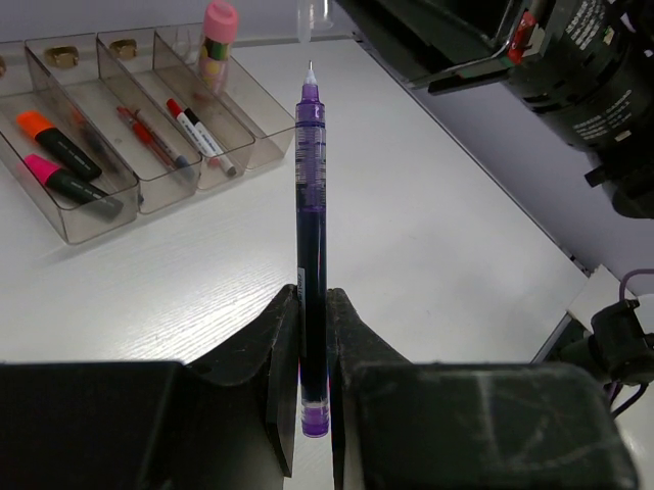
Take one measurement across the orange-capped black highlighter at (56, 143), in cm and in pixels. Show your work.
Actual size ≈ 11.0 cm
Opposite edges: (21, 113), (96, 177)
Size in pixels = √((96 − 21)² + (177 − 113)²) = 99 px
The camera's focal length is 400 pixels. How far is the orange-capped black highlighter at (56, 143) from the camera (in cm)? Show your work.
Distance from the camera = focal length × actual size ÷ size in pixels = 400 × 11.0 ÷ 99 = 44.4 cm
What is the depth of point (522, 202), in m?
0.826
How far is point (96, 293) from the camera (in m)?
0.386
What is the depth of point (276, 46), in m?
0.752
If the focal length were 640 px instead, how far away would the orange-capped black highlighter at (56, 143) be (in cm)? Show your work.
Distance from the camera = focal length × actual size ÷ size in pixels = 640 × 11.0 ÷ 99 = 71.1 cm
